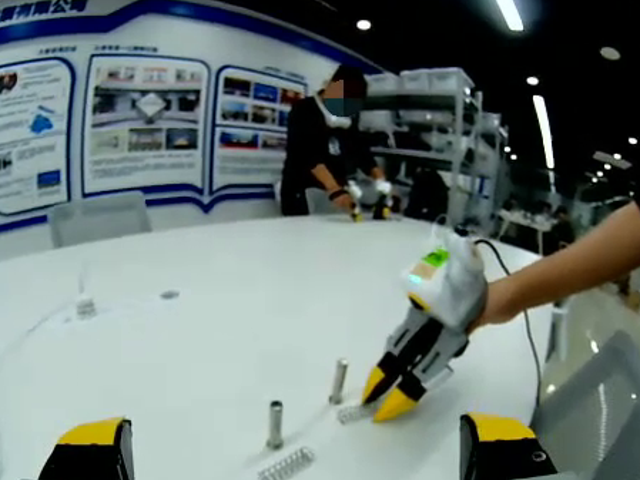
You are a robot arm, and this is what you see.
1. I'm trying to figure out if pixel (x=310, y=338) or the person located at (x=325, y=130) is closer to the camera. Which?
pixel (x=310, y=338)
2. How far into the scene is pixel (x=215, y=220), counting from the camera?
roughly 2.41m
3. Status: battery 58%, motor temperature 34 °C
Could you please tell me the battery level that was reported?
58%
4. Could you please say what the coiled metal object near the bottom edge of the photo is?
It is a metal spring.
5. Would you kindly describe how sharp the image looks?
Rather soft and slightly blurry.
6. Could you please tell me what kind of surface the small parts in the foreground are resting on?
They are resting on a smooth white tabletop.
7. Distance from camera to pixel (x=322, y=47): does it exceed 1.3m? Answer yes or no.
yes
